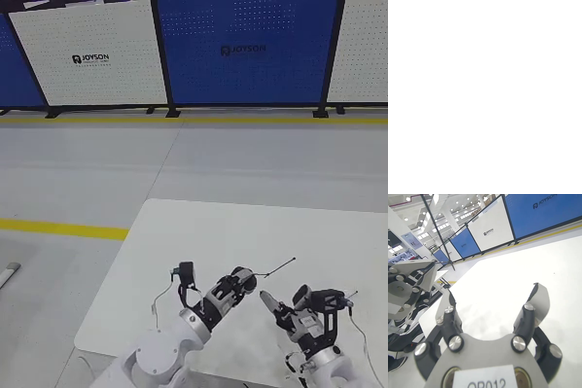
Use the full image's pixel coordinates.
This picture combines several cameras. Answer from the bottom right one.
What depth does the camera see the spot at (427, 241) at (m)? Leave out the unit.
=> 4.569
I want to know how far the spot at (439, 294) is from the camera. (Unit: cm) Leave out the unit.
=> 215.1
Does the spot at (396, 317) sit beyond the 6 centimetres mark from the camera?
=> yes
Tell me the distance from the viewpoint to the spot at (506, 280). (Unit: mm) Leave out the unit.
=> 331
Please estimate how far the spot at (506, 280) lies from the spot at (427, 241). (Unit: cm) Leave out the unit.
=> 597.1
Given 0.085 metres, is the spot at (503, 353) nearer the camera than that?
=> yes
